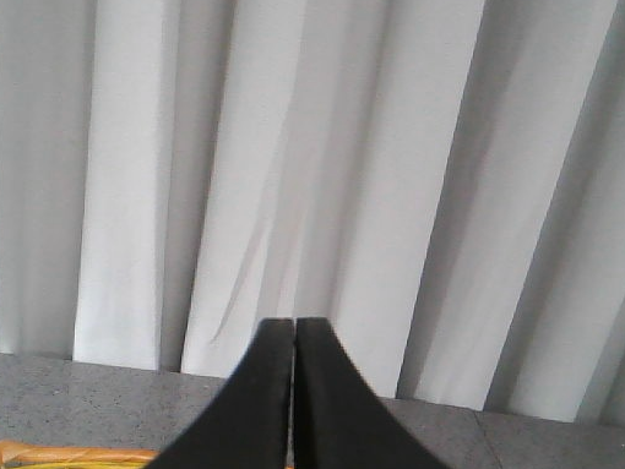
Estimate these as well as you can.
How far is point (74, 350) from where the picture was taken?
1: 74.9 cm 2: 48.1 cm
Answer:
1
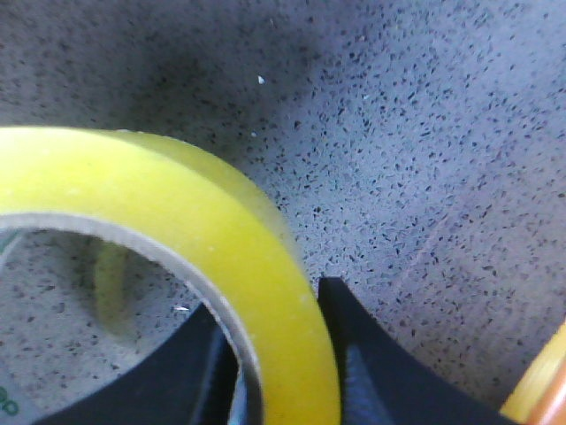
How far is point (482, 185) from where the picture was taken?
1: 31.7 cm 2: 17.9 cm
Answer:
2
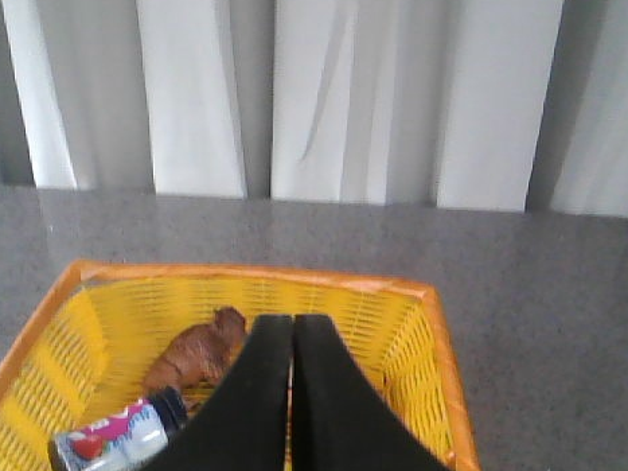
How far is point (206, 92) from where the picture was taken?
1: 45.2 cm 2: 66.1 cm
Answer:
2
